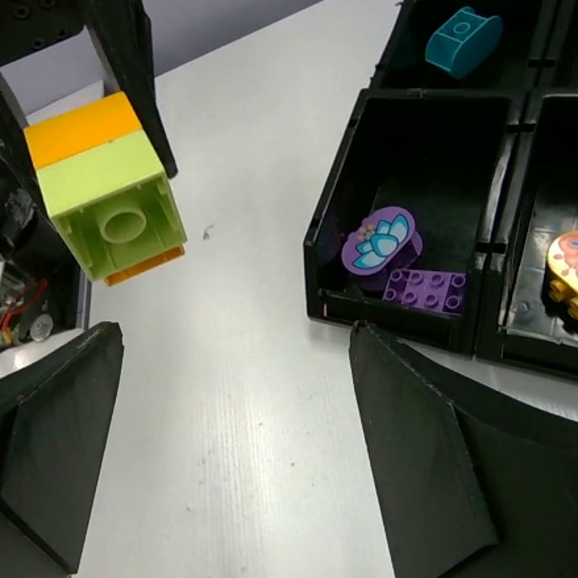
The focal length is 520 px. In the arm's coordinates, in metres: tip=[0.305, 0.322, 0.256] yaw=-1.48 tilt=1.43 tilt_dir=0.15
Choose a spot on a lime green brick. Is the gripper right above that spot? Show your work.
Lime green brick: pixel (108, 196)
Where the gripper would land: (381, 477)
Offset right in the image ≈ -0.015 m
Offset up in the image ≈ 0.020 m
Image right, in the arm's axes = (cos(yaw), sin(yaw)) = (cos(-1.48), sin(-1.48)) = (0.091, -0.996)
Image up, in the arm's axes = (-sin(yaw), cos(yaw)) = (0.996, 0.091)
Move = offset right × image right + offset up × image up = -0.015 × (0.091, -0.996) + 0.020 × (0.996, 0.091) = (0.019, 0.017) m
Target = tip + move = (0.305, 0.322) + (0.019, 0.017) = (0.324, 0.339) m
Distance to move = √(0.019² + 0.017²) = 0.025 m
Lined up (within 0.02 m)? 0.025 ≥ 0.02, so no
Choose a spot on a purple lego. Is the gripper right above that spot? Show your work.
Purple lego: pixel (386, 242)
Where the gripper would land: (381, 477)
Offset right in the image ≈ 0.032 m
Offset up in the image ≈ 0.157 m
Image right, in the arm's axes = (cos(yaw), sin(yaw)) = (cos(-1.48), sin(-1.48)) = (0.091, -0.996)
Image up, in the arm's axes = (-sin(yaw), cos(yaw)) = (0.996, 0.091)
Move = offset right × image right + offset up × image up = 0.032 × (0.091, -0.996) + 0.157 × (0.996, 0.091) = (0.159, -0.018) m
Target = tip + move = (0.305, 0.322) + (0.159, -0.018) = (0.464, 0.304) m
Distance to move = √(0.159² + (-0.018)²) = 0.160 m
Lined up (within 0.02 m)? 0.160 ≥ 0.02, so no
